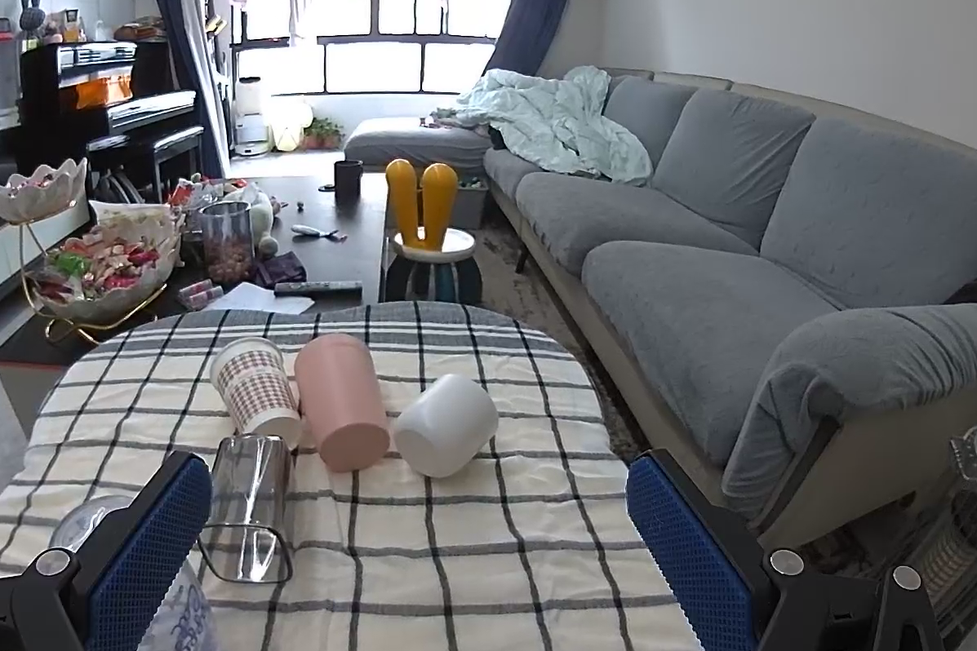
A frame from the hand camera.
- Before I pick it up, is the white cup seen at x=450, y=422 wider than 6 centimeters? Reply YES or NO.
- YES
- How far does the pink cup seen at x=336, y=378 extend at its longest?
- approximately 11.9 centimeters
- From this vantage point, how far off is the cloth seen at x=554, y=124?
- approximately 215.3 centimeters
